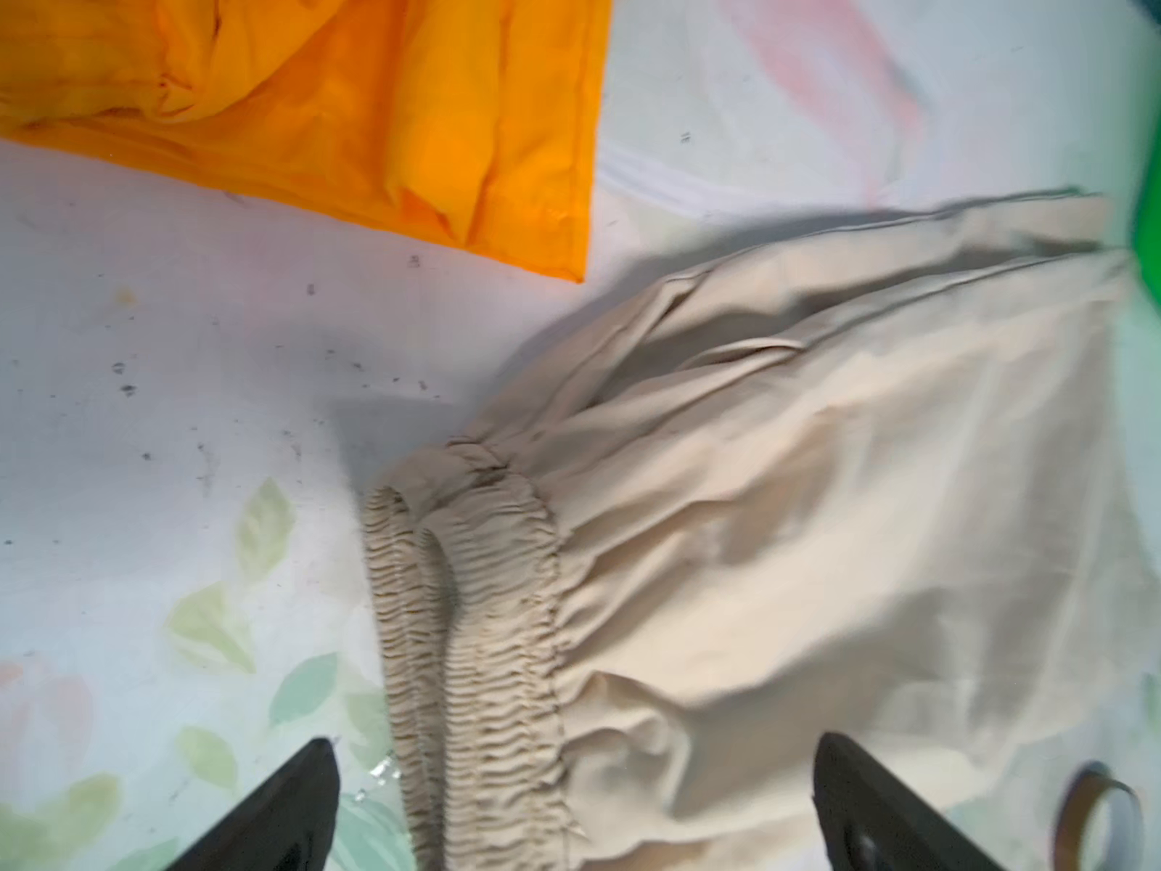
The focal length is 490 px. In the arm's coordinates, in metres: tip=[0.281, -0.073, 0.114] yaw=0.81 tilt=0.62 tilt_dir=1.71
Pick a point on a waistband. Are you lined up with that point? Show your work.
Waistband: pixel (469, 603)
Spot straight below the gripper: (490, 650)
Gap right in the image ~ -0.007 m
Gap up in the image ~ 0.014 m
Image right, in the arm's axes = (cos(yaw), sin(yaw)) = (cos(0.81), sin(0.81)) = (0.689, 0.724)
Image up, in the arm's axes = (-sin(yaw), cos(yaw)) = (-0.724, 0.689)
Move = gap right * image right + gap up * image up = -0.007 * (0.689, 0.724) + 0.014 * (-0.724, 0.689) = (-0.015, 0.005) m
Goal = tip + move = (0.281, -0.073) + (-0.015, 0.005) = (0.266, -0.068) m
Length of the move = sqrt((-0.015)**2 + 0.005**2) = 0.016 m
Lined up (within 0.02 m)? 0.016 < 0.02, so yes
